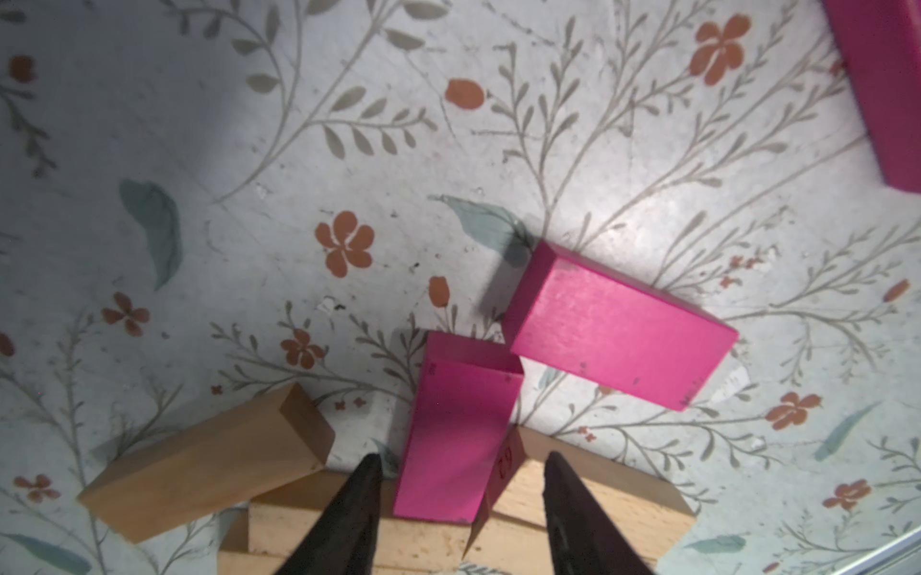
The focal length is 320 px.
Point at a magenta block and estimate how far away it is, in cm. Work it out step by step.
Location: (590, 322)
Endpoints: (596, 382), (640, 283)
Apparent size = √((640 − 596)² + (382 − 283)²) = 108 px
Physical size ≈ 2.9 cm
Depth = focal length × physical size / apparent size = 320 × 2.9 / 108 = 8.6 cm
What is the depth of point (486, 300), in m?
0.10
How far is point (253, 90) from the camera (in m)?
0.07
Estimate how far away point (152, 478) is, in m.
0.10
